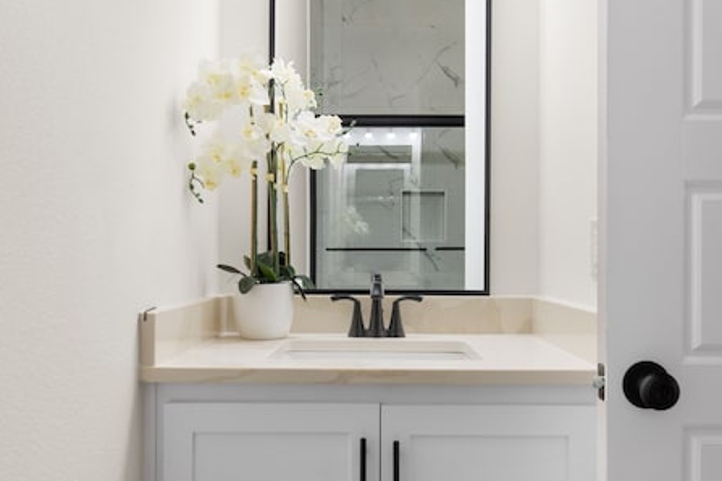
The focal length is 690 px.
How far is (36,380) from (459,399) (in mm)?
731

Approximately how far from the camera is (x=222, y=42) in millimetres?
1979

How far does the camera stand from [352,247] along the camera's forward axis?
76.8 inches

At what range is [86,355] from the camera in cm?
104

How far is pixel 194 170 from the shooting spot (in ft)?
5.33

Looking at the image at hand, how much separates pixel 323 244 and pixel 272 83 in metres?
0.47

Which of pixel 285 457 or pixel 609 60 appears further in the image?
pixel 285 457

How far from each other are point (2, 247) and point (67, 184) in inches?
7.5

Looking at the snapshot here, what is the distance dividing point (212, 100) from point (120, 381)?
0.65 metres

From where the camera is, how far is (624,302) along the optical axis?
1.01 m

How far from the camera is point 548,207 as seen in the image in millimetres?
1862

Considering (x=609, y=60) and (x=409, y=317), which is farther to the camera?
(x=409, y=317)

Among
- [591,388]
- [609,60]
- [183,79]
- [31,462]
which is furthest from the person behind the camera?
[183,79]

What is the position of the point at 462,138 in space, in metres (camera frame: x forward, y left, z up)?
(1.96, -0.29, 0.29)

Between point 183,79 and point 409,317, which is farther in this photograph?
point 409,317

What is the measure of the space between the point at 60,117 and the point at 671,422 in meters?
0.98

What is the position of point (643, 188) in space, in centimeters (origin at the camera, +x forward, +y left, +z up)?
(101, -42, 8)

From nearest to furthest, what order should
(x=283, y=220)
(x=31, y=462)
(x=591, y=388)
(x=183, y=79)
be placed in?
1. (x=31, y=462)
2. (x=591, y=388)
3. (x=183, y=79)
4. (x=283, y=220)

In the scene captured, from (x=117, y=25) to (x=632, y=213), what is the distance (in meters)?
0.90

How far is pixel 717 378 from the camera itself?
999mm

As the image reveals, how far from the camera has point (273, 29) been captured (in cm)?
198

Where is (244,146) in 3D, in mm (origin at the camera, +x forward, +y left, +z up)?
(1618, 271, 220)

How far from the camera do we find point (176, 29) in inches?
61.2
